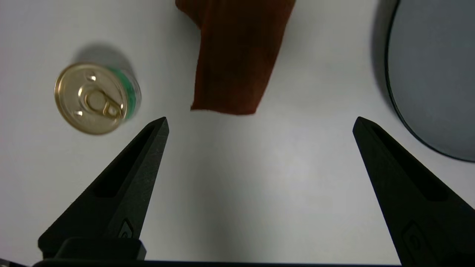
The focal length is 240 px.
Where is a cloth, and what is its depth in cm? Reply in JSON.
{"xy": [241, 24], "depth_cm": 19.7}
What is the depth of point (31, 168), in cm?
26.8
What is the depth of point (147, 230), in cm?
28.5
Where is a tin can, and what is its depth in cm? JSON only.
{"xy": [98, 97], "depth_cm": 22.0}
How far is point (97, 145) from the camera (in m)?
0.264
